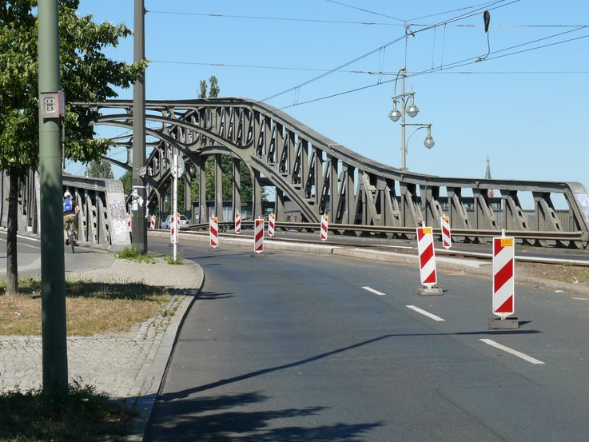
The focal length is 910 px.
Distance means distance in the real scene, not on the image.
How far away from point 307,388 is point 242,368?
4.12 feet

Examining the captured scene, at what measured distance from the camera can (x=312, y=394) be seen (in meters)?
8.04

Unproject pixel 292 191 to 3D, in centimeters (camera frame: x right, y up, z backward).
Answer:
(-10, 179, -5478)

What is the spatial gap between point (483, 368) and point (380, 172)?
1344 inches

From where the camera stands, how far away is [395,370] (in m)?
9.17

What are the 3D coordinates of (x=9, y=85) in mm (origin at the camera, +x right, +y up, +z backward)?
(-4003, 1900, -12535)

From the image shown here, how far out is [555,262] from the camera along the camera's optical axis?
2258 centimetres

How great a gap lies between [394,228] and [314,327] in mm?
28801

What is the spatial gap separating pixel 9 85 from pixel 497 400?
8181 mm

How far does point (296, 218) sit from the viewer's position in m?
59.3

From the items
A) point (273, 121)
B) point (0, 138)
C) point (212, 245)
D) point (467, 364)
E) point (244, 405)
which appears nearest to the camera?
point (244, 405)

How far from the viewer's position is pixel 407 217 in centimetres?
4131

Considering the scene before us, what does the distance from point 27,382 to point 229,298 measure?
9017 mm

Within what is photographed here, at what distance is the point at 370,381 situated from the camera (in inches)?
338

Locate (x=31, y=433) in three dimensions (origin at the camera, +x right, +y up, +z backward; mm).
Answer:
(-1704, -1379, -5840)

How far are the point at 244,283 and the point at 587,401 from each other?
13.2 meters

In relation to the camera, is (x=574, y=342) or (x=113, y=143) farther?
(x=113, y=143)

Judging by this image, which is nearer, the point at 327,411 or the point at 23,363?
the point at 327,411

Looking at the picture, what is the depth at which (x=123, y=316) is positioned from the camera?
12.7 m

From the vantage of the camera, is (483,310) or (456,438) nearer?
(456,438)

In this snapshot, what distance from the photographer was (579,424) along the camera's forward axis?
6.84 meters

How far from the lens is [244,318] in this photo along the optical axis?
45.0ft

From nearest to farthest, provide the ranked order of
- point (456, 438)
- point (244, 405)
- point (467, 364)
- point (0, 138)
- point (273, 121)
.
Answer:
point (456, 438)
point (244, 405)
point (467, 364)
point (0, 138)
point (273, 121)
